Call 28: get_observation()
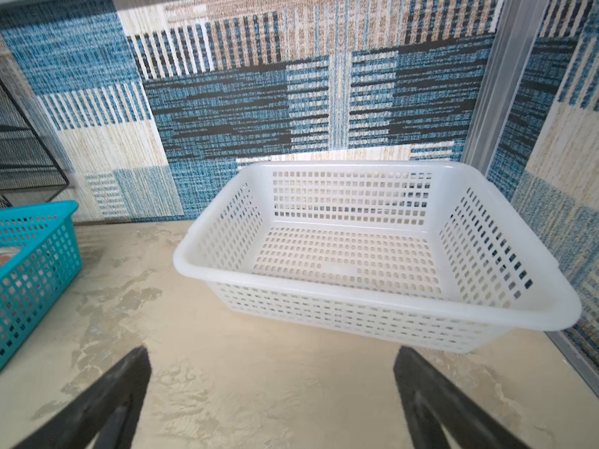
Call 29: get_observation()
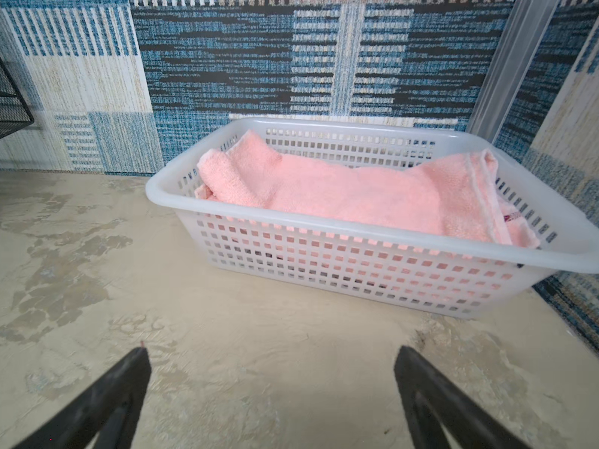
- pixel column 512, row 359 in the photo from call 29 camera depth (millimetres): 234
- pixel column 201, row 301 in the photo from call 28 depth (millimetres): 346
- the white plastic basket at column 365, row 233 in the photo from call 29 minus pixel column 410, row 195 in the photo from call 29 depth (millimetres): -156
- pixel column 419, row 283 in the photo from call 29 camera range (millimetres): 226
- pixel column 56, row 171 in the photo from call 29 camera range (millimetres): 472
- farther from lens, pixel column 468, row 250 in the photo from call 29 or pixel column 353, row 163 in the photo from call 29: pixel column 353, row 163 in the photo from call 29
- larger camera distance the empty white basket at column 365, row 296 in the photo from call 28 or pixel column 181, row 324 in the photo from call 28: pixel column 181, row 324 in the photo from call 28
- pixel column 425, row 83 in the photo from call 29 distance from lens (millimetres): 427
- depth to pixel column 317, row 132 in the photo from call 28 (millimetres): 461
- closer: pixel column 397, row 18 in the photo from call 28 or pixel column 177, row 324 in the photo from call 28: pixel column 177, row 324 in the photo from call 28
